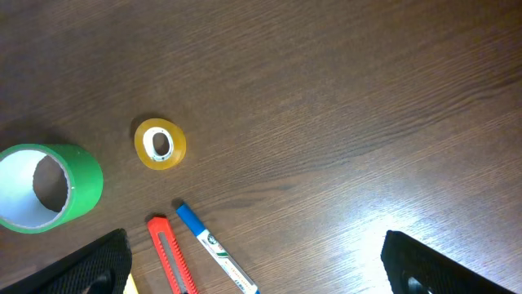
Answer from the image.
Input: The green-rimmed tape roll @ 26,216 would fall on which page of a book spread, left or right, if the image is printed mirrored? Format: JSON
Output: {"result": "right"}
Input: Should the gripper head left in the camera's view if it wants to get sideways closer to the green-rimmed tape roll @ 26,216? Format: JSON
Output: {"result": "yes"}
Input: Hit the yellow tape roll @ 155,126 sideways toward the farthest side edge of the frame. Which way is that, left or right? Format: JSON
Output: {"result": "right"}
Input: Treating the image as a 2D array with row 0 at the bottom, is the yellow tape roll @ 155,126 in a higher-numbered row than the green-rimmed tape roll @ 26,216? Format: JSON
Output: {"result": "yes"}
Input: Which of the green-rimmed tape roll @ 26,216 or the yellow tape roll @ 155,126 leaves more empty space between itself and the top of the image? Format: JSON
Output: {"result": "the green-rimmed tape roll"}
